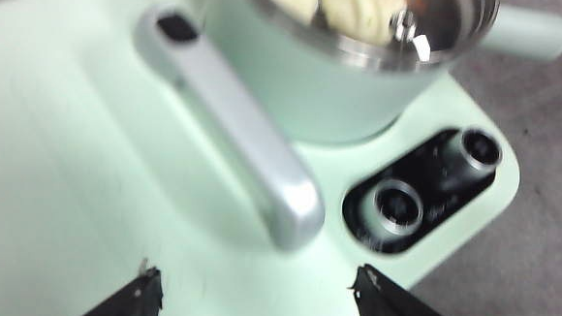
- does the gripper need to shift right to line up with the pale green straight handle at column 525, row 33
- yes
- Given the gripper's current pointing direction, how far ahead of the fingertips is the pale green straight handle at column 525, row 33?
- 7.5 in
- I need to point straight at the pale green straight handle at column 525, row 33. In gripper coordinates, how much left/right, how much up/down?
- right: 6.9 in / up: 2.2 in
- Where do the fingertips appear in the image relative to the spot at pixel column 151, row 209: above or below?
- below
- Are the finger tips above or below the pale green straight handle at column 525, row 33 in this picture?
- below
